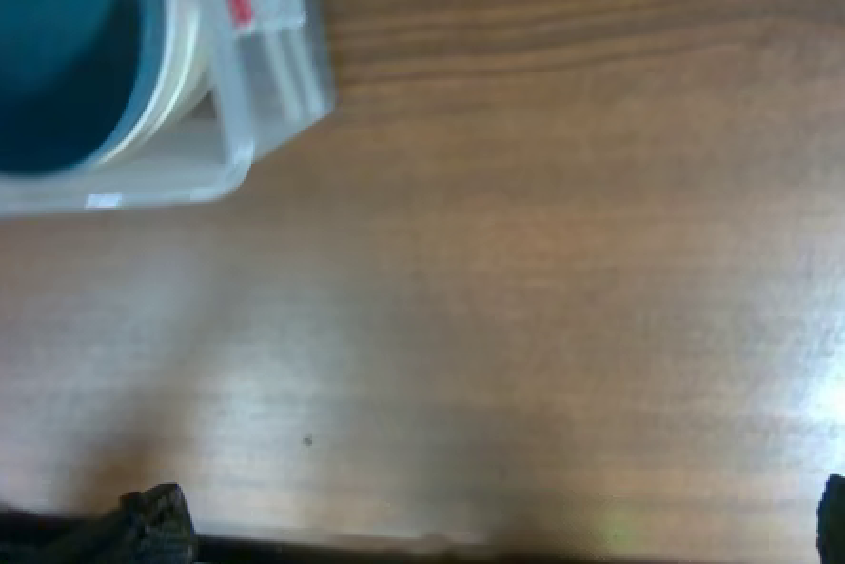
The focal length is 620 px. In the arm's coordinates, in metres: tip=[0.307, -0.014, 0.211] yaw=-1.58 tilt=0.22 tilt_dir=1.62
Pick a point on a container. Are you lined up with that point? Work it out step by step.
Container: at (269, 71)
Where the gripper would land: (595, 171)
Offset right in the picture ≈ -0.117 m
Offset up in the picture ≈ 0.048 m
Picture right, in the arm's axes = (cos(yaw), sin(yaw)) = (cos(-1.58), sin(-1.58)) = (-0.009, -1.000)
Picture up, in the arm's axes = (-sin(yaw), cos(yaw)) = (1.000, -0.009)
Move = offset right * picture right + offset up * picture up = -0.117 * (-0.009, -1.000) + 0.048 * (1.000, -0.009) = (0.049, 0.117) m
New position = tip + move = (0.307, -0.014) + (0.049, 0.117) = (0.356, 0.103) m
Length of the move = sqrt(0.049^2 + 0.117^2) = 0.127 m
Lined up (within 0.02 m)? 0.127 >= 0.02, so no
